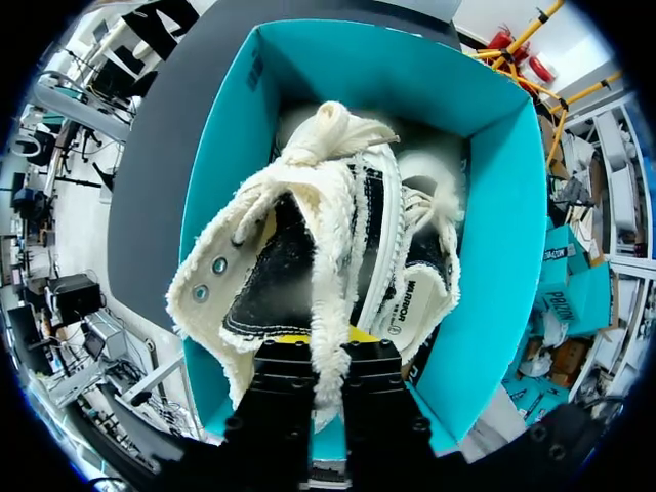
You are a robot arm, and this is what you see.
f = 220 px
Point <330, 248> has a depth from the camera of 0.09 m.
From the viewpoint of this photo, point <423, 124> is 0.25 m away.
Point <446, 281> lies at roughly 0.18 m from the camera.
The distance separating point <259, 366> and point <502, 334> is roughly 0.20 m.
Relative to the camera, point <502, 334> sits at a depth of 0.14 m.
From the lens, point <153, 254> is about 0.28 m away.
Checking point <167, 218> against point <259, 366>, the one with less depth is point <259, 366>.
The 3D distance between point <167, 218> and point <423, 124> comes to 0.42 m.
